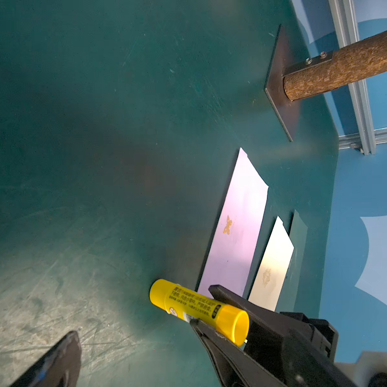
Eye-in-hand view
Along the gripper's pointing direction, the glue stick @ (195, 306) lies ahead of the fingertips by 7 centimeters.
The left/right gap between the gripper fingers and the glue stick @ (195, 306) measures 1 centimeter right.
